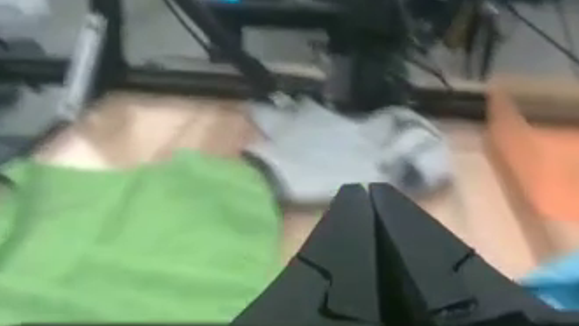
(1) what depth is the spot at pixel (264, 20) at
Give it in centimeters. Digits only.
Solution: 106.3
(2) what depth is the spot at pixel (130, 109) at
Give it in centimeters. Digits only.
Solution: 73.6
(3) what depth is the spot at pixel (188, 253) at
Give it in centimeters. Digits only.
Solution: 46.9
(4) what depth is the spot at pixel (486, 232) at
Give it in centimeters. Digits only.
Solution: 51.2
